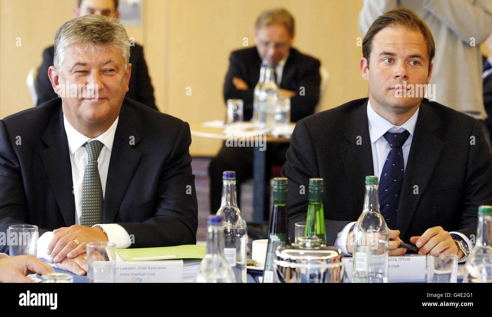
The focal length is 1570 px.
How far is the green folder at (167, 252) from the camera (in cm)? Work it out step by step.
Edges: (118, 254), (205, 252)
True size ≈ 18.4 cm
Apparent size = sqrt((205 - 118)^2 + (254 - 252)^2) = 87 px
Distance = focal length * true size / apparent size = 1570 * 18.4 / 87 = 332.0 cm
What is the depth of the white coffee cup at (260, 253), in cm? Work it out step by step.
Edges: (260, 239), (257, 266)
True size ≈ 5.8 cm
Apparent size = sqrt((260 - 257)^2 + (266 - 239)^2) = 27 px
Distance = focal length * true size / apparent size = 1570 * 5.8 / 27 = 337.3 cm
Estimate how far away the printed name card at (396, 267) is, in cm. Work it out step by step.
Edges: (345, 270), (426, 267)
True size ≈ 16.6 cm
Apparent size = sqrt((426 - 345)^2 + (270 - 267)^2) = 81 px
Distance = focal length * true size / apparent size = 1570 * 16.6 / 81 = 321.8 cm
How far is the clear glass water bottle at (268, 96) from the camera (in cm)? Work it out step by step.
Edges: (270, 64), (264, 127)
True size ≈ 22.5 cm
Apparent size = sqrt((270 - 264)^2 + (127 - 64)^2) = 63 px
Distance = focal length * true size / apparent size = 1570 * 22.5 / 63 = 560.7 cm
